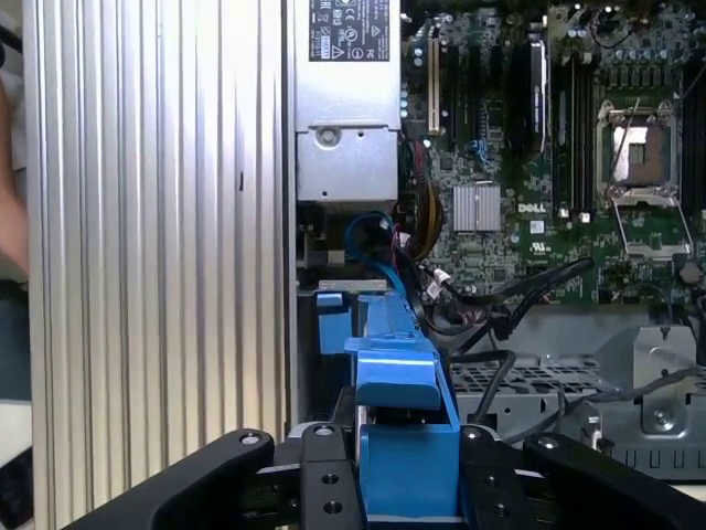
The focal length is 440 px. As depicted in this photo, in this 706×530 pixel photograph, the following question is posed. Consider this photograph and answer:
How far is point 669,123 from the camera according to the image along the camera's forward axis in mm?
409

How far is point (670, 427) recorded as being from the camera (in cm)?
34.1

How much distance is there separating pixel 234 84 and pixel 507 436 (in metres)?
0.411

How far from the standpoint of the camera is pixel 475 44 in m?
0.406

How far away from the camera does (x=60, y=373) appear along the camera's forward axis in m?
0.444

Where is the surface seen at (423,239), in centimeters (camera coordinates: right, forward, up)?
(5.6, 35.3, 2.5)

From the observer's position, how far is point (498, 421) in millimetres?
344

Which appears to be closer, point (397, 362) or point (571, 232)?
point (397, 362)

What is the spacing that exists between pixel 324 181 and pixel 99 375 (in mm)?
339

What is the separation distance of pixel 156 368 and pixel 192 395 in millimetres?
46

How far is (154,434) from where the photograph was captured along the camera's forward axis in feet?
1.459

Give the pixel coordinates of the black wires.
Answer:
(517, 293)

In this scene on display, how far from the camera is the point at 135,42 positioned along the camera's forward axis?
1.430 ft

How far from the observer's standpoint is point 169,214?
438 millimetres

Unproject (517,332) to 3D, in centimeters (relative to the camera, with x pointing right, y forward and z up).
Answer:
(16.3, 43.3, -6.3)

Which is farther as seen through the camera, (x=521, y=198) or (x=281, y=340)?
(x=281, y=340)

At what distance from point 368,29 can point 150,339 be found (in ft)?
1.161

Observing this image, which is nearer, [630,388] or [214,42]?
[630,388]
